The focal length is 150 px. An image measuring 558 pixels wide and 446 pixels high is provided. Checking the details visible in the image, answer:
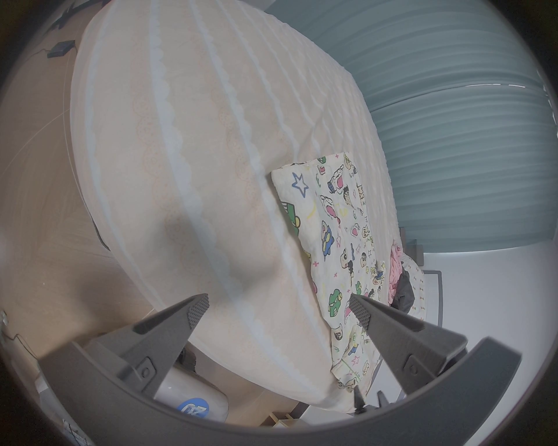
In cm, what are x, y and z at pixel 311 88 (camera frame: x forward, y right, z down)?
(27.8, 7.8, -31.8)

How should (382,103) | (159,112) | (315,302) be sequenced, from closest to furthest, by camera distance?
(159,112)
(315,302)
(382,103)

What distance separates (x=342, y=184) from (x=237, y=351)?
331mm

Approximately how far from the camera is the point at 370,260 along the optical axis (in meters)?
0.421

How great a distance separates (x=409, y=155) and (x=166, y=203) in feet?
5.488

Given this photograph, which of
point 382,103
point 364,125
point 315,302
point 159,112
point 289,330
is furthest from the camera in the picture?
point 382,103

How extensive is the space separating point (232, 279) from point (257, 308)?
47mm

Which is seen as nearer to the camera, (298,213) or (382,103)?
(298,213)

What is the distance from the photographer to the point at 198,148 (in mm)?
118

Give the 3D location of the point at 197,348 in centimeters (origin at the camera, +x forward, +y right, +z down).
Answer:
(10.6, -7.7, 11.8)

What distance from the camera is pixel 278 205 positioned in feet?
0.585

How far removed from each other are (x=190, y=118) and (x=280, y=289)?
0.678ft

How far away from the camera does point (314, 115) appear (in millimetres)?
262

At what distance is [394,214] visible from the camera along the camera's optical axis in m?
0.960

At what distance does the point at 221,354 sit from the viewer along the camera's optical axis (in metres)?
0.118

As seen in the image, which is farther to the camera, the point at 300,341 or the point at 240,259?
the point at 300,341

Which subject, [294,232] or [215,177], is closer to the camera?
[215,177]

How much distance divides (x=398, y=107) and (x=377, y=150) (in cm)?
65.7

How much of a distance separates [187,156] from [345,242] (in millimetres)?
259

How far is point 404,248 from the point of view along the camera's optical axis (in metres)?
1.456

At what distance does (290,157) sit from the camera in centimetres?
19.8

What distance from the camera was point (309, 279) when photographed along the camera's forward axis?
20.7cm

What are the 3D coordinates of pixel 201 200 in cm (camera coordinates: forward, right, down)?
(12.0, -6.6, -2.0)
